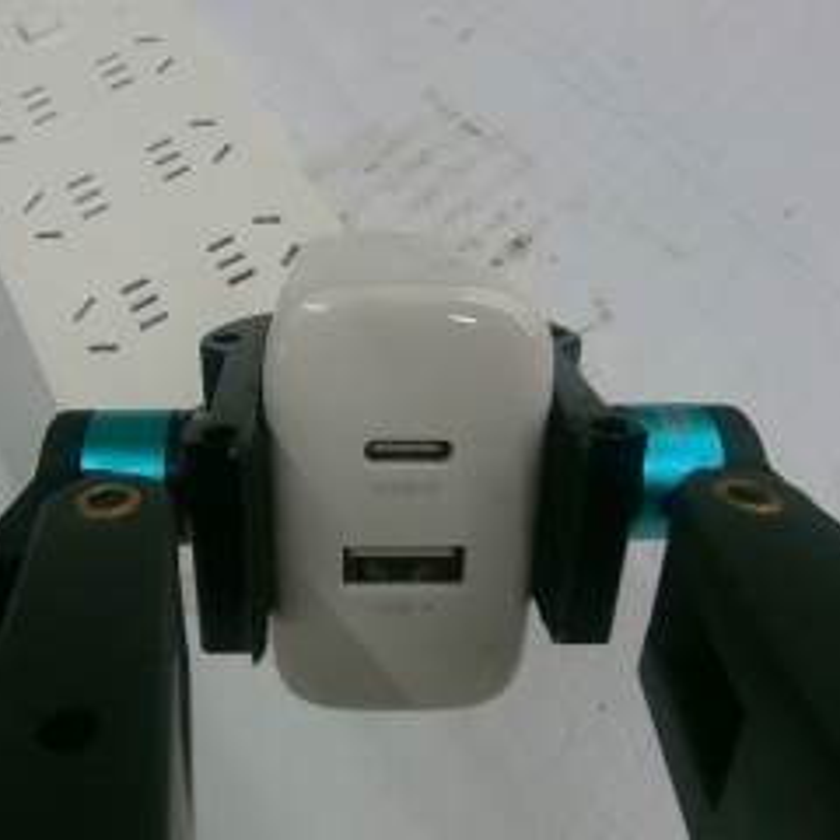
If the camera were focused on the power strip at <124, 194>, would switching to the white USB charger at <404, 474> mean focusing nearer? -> yes
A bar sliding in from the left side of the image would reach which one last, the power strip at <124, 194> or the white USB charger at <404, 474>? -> the white USB charger
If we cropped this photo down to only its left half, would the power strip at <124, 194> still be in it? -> yes
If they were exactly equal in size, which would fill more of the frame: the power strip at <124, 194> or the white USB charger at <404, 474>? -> the white USB charger
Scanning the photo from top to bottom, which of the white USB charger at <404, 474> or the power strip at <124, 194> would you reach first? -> the power strip
